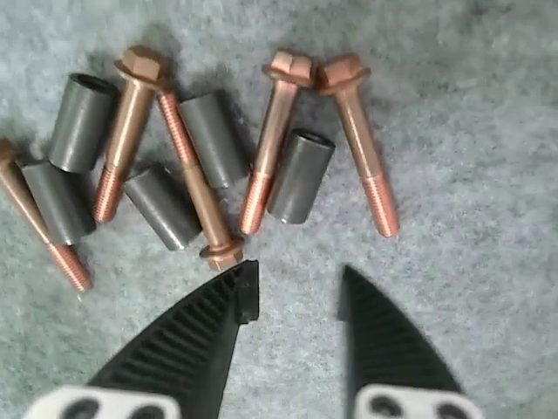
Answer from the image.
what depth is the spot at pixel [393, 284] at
18.4 cm.
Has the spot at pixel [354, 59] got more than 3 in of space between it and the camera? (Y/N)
Y.
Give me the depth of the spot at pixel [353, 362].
8.6 cm.
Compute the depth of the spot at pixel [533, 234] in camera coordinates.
17.1 cm.
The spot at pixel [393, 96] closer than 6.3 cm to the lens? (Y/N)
N.
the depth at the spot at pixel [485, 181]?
16.4 cm.
